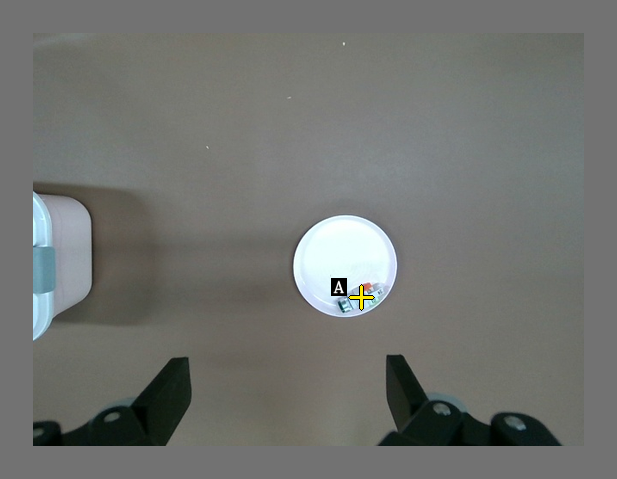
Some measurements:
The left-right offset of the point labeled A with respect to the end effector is 103 mm right.
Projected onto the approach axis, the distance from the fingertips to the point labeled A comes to 408 mm.
